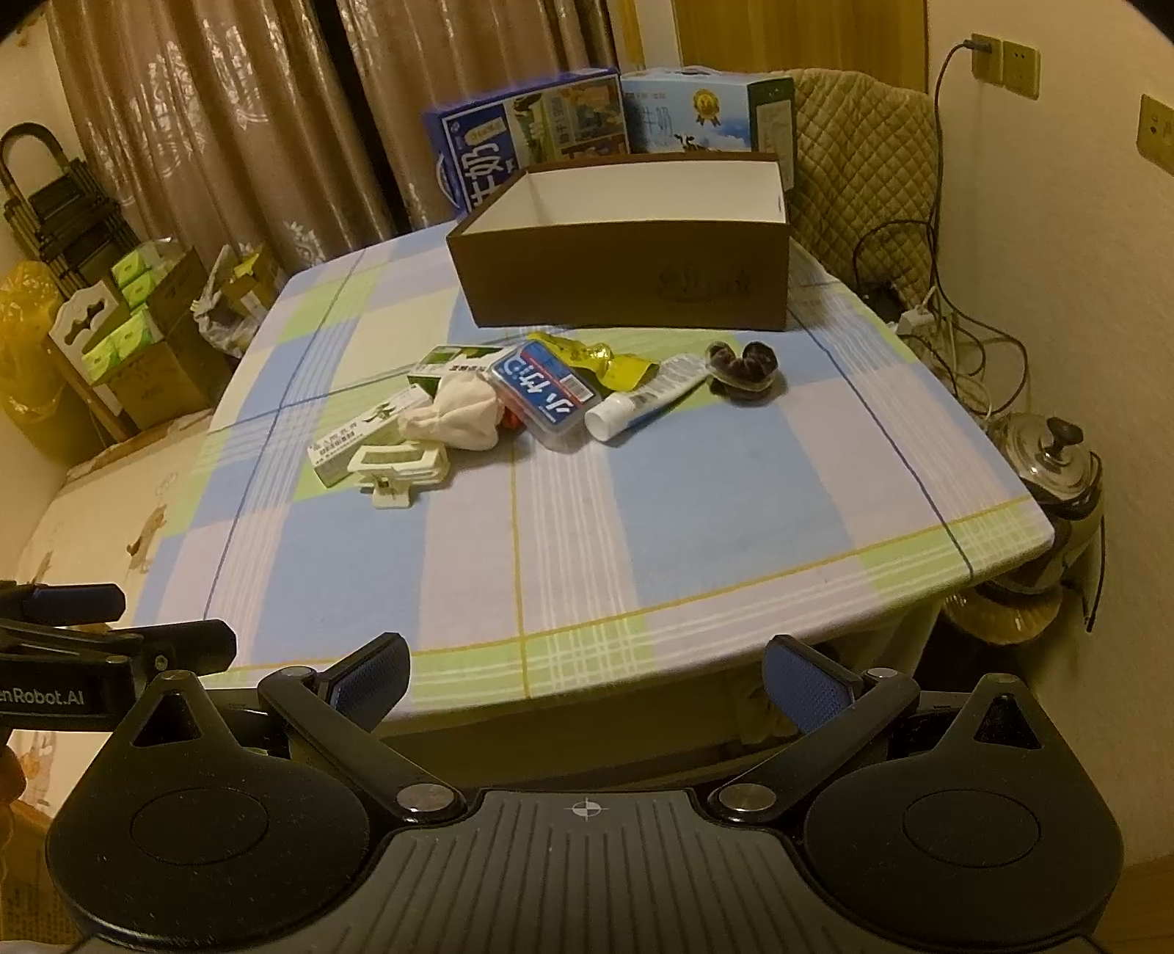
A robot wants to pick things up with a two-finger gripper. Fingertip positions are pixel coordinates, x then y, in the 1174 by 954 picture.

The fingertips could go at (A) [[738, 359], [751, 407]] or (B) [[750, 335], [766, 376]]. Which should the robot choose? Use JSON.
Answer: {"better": "A", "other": "finger_hits_object"}

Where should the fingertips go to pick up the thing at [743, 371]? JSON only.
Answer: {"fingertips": [[691, 392], [785, 368]]}

